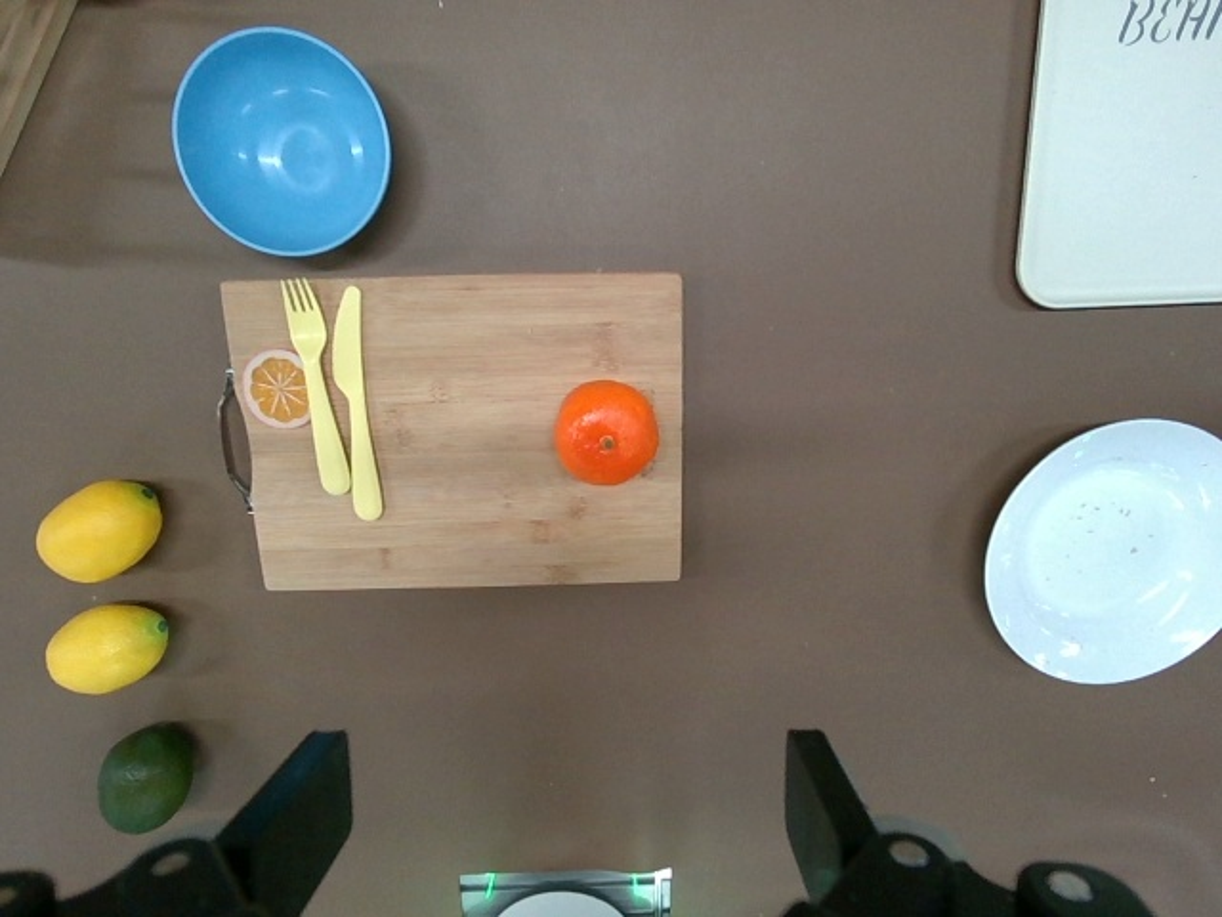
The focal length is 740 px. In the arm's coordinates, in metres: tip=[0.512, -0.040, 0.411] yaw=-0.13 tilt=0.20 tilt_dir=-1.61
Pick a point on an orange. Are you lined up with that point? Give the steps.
Orange: pixel (604, 434)
Where the gripper would land: (590, 414)
Gap right in the image ≈ 0.009 m
Gap up in the image ≈ -0.013 m
Image right, in the arm's axes = (cos(yaw), sin(yaw)) = (cos(-0.13), sin(-0.13)) = (0.992, -0.130)
Image up, in the arm's axes = (-sin(yaw), cos(yaw)) = (0.130, 0.992)
Move = gap right · image right + gap up · image up = 0.009 · (0.992, -0.130) + (-0.013) · (0.130, 0.992) = (0.007, -0.014) m
Goal = tip + move = (0.512, -0.040) + (0.007, -0.014) = (0.519, -0.054) m
Distance to move = √(0.007² + (-0.014)²) = 0.016 m
Lined up (within 0.02 m)? 0.016 < 0.02, so yes
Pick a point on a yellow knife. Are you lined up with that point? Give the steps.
Yellow knife: pixel (346, 352)
Where the gripper would land: (590, 414)
Gap right in the image ≈ -0.175 m
Gap up in the image ≈ 0.040 m
Image right, in the arm's axes = (cos(yaw), sin(yaw)) = (cos(-0.13), sin(-0.13)) = (0.992, -0.130)
Image up, in the arm's axes = (-sin(yaw), cos(yaw)) = (0.130, 0.992)
Move = gap right · image right + gap up · image up = -0.175 · (0.992, -0.130) + 0.040 · (0.130, 0.992) = (-0.168, 0.062) m
Goal = tip + move = (0.512, -0.040) + (-0.168, 0.062) = (0.344, 0.022) m
Distance to move = √((-0.168)² + 0.062²) = 0.179 m
Lined up (within 0.02 m)? 0.179 ≥ 0.02, so no
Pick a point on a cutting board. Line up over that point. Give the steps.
Cutting board: pixel (472, 358)
Where the gripper would land: (590, 414)
Gap right in the image ≈ -0.085 m
Gap up in the image ≈ 0.033 m
Image right, in the arm's axes = (cos(yaw), sin(yaw)) = (cos(-0.13), sin(-0.13)) = (0.992, -0.130)
Image up, in the arm's axes = (-sin(yaw), cos(yaw)) = (0.130, 0.992)
Move = gap right · image right + gap up · image up = -0.085 · (0.992, -0.130) + 0.033 · (0.130, 0.992) = (-0.080, 0.044) m
Goal = tip + move = (0.512, -0.040) + (-0.080, 0.044) = (0.432, 0.004) m
Distance to move = √((-0.080)² + 0.044²) = 0.091 m
Lined up already (within 0.02 m)? 0.091 ≥ 0.02, so no
